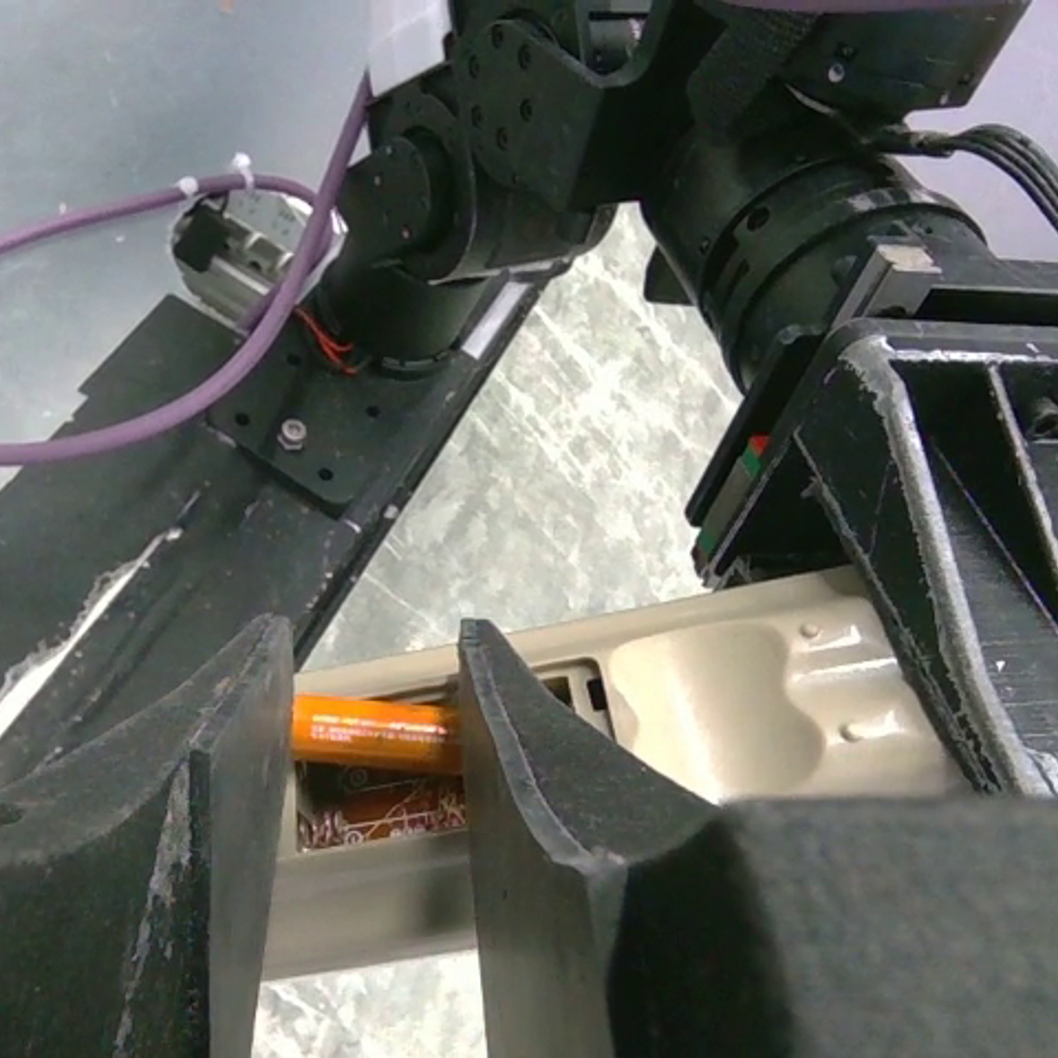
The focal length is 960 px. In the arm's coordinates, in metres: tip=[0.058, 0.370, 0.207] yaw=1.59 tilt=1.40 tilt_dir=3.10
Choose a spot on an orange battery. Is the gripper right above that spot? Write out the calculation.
Orange battery: at (355, 732)
Going straight down, the gripper lands at: (357, 663)
Offset right in the picture ≈ -0.002 m
Offset up in the picture ≈ -0.014 m
Picture right, in the arm's axes = (cos(yaw), sin(yaw)) = (cos(1.59), sin(1.59)) = (-0.019, 1.000)
Picture up, in the arm's axes = (-sin(yaw), cos(yaw)) = (-1.000, -0.019)
Move = offset right × picture right + offset up × picture up = -0.002 × (-0.019, 1.000) + (-0.014) × (-1.000, -0.019) = (0.014, -0.002) m
New position = tip + move = (0.058, 0.370) + (0.014, -0.002) = (0.072, 0.368) m
Distance to move = √(0.014² + (-0.002)²) = 0.014 m
Lined up (within 0.02 m)? 0.014 < 0.02, so yes
